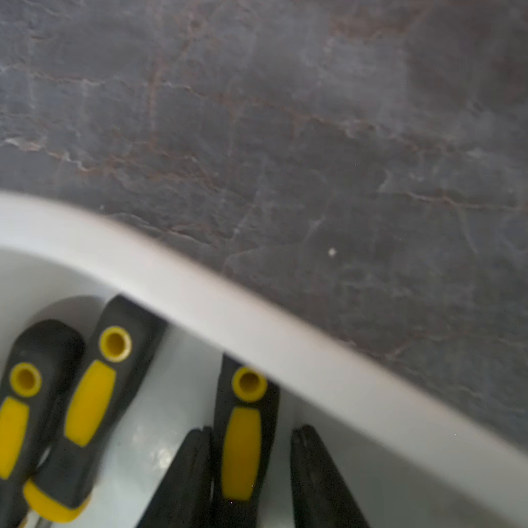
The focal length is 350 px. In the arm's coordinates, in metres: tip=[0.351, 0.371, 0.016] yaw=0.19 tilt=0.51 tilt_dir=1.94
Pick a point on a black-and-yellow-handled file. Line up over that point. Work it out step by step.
Black-and-yellow-handled file: pixel (47, 350)
Where the gripper would land: (253, 444)
Error right in the picture: about -0.052 m
Error up in the picture: about 0.025 m
Picture right, in the arm's axes = (cos(yaw), sin(yaw)) = (cos(0.19), sin(0.19)) = (0.982, 0.189)
Picture up, in the arm's axes = (-sin(yaw), cos(yaw)) = (-0.189, 0.982)
Move = error right * picture right + error up * picture up = -0.052 * (0.982, 0.189) + 0.025 * (-0.189, 0.982) = (-0.056, 0.015) m
Goal = tip + move = (0.351, 0.371) + (-0.056, 0.015) = (0.295, 0.386) m
Length of the move = sqrt((-0.056)^2 + 0.015^2) = 0.058 m
Lined up to begin with (within 0.02 m)? 0.058 >= 0.02, so no
